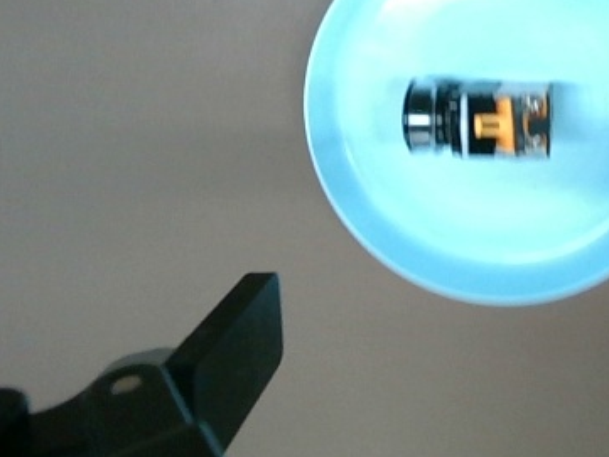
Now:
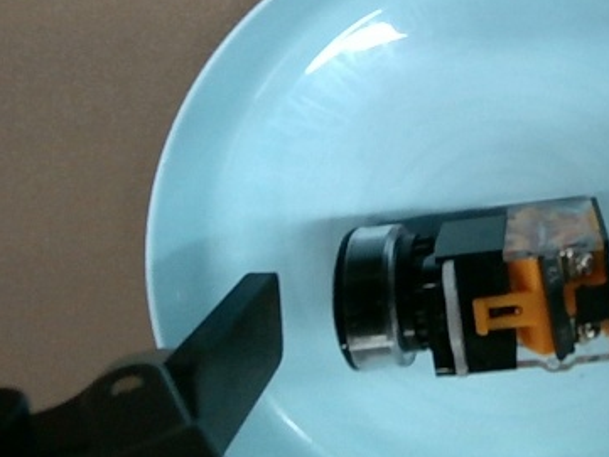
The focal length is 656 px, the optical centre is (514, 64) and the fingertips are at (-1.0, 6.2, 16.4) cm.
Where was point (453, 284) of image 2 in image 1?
[466, 107]
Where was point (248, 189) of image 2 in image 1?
[361, 55]
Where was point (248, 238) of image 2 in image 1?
[358, 83]
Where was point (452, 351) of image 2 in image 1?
[461, 142]
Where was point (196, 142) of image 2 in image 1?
[337, 24]
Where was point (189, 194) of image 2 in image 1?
[330, 53]
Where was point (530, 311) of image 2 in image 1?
[504, 126]
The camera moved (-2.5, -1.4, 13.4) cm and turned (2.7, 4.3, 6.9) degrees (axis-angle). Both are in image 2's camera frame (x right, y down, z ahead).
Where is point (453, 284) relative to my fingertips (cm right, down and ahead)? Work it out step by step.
In image 1: (466, 107)
Lens distortion: small
With the camera's turn undone = (466, 107) rotated by (-2.7, -4.3, -6.9) degrees = (423, 147)
Disparity in y = 147 − 284 = -137 px
Pixels from centre = 147 − 64 = 83 px
Depth = (focal length × move down − pixels from centre × move ahead) ÷ disparity = (656 × (-1.4) − 83 × 13.4) ÷ (-137) = (-918.4 − 1112.2) ÷ (-137) = -2030.6 ÷ (-137) = 14.8 cm
Right of the camera = (x − centre x) × depth ÷ focal length = (453 − 514) × 14.8 ÷ 656 = -1.4 cm
Down from the camera = (y − centre y) × depth ÷ focal length = (284 − 64) × 14.8 ÷ 656 = 5.0 cm
Offset = (right, down, depth) − fingertips = (-1.4, 5.0, 14.8) − (-1.0, 6.2, 16.4) = (-0.4, -1.2, -1.6) cm
If I closed now, would that point be between the fingertips? maybe
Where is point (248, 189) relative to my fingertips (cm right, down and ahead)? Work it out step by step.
In image 1: (361, 55)
Lens distortion: small
With the camera's turn undone = (361, 55) rotated by (-2.7, -4.3, -6.9) degrees = (310, 108)
Disparity in y = 108 − 189 = -81 px
Pixels from centre = 108 − 64 = 44 px
Depth = (focal length × move down − pixels from centre × move ahead) ÷ disparity = (656 × (-1.4) − 44 × 13.4) ÷ (-81) = (-918.4 − 589.6) ÷ (-81) = -1508 ÷ (-81) = 18.6 cm
Right of the camera = (x − centre x) × depth ÷ focal length = (248 − 514) × 18.6 ÷ 656 = -7.5 cm
Down from the camera = (y − centre y) × depth ÷ focal length = (189 − 64) × 18.6 ÷ 656 = 3.5 cm
Offset = (right, down, depth) − fingertips = (-7.5, 3.5, 18.6) − (-1.0, 6.2, 16.4) = (-6.5, -2.7, 2.2) cm
If I closed now, would that point be between the fingertips? no
